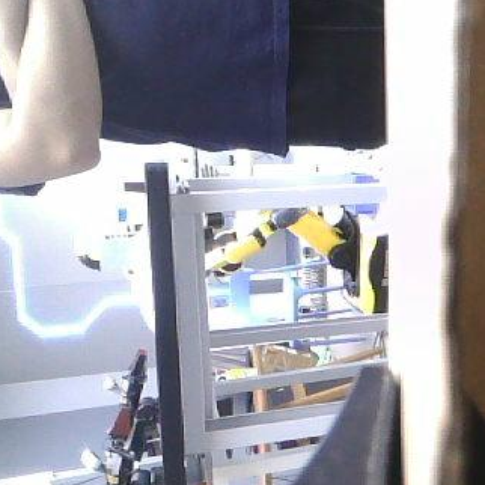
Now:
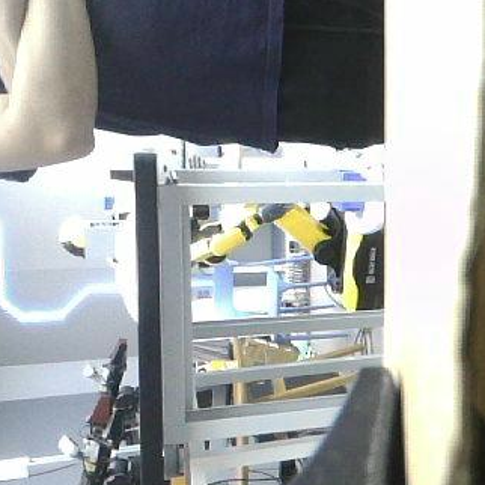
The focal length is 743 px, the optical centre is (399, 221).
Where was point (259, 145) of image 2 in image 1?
[269, 149]
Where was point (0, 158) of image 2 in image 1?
[7, 173]
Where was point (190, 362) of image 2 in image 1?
[209, 371]
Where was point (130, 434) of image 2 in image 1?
[152, 445]
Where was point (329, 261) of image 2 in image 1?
[344, 265]
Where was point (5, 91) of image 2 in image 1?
[9, 104]
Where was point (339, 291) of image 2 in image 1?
[356, 295]
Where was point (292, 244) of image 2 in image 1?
[307, 250]
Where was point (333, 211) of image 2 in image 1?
[346, 215]
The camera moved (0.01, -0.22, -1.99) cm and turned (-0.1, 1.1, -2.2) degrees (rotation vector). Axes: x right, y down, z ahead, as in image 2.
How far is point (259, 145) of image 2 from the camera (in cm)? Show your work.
Same point in image 1: (269, 149)
Lens distortion: small
Corrected for the turn = (269, 149) rotated by (0.1, -1.1, 2.2) degrees = (257, 142)
Disparity in y = 142 - 145 = -3 px, too small to triangulate
Estimated depth ≈ 107.9 cm
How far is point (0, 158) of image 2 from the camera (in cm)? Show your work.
Same point in image 1: (7, 173)
Lens distortion: too large to triangulate
Estimated depth ≈ 92.5 cm
